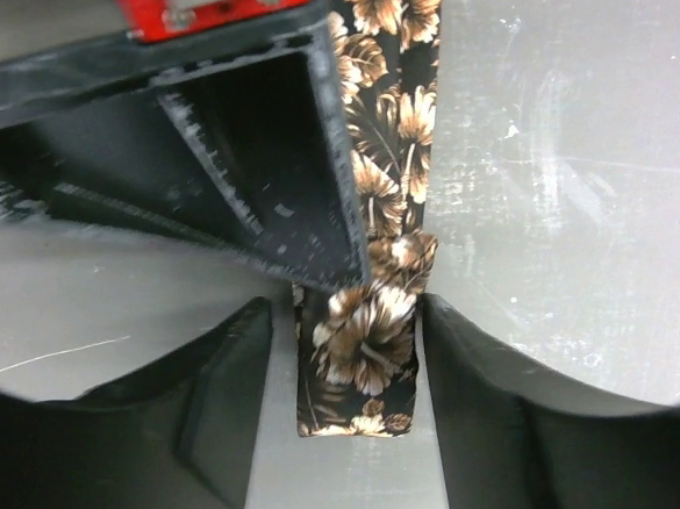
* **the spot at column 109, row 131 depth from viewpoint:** 78mm
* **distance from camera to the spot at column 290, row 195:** 95mm
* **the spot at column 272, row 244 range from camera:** 105mm
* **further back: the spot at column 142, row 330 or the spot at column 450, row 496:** the spot at column 142, row 330
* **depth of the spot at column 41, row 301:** 152mm
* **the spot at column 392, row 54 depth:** 128mm
